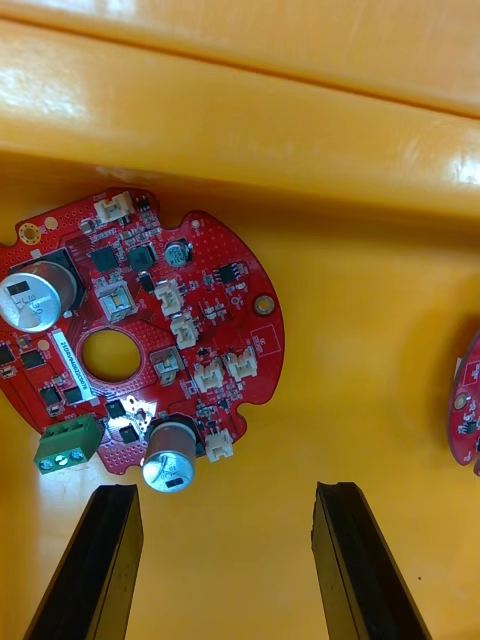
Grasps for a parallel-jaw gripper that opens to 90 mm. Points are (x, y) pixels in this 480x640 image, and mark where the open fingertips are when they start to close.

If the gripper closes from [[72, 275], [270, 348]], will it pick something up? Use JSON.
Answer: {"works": false, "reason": "blocked"}

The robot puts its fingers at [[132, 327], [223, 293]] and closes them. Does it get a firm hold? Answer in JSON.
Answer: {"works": true}

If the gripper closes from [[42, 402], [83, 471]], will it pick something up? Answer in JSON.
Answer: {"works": true}

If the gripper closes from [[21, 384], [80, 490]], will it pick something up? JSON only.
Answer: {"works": true}

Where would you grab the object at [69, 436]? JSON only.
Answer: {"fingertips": [[51, 395], [89, 471]]}

